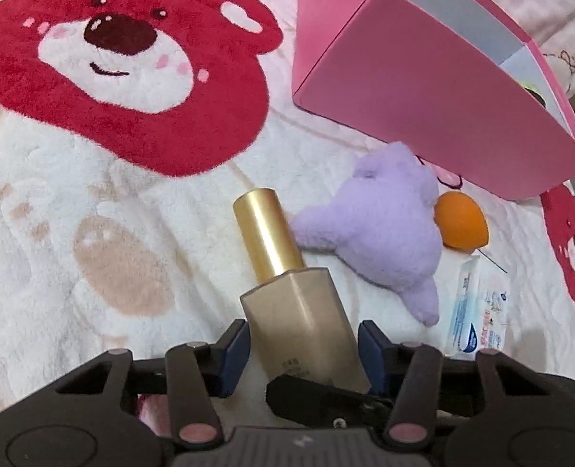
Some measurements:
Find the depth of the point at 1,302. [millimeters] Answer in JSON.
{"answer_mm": 112}

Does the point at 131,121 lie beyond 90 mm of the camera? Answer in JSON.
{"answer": true}

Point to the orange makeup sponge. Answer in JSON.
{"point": [460, 226]}

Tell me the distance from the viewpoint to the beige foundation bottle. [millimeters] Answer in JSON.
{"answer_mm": 149}

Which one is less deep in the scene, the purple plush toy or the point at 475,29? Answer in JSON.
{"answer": "purple plush toy"}

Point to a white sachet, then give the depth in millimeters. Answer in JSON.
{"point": [479, 315], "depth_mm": 212}

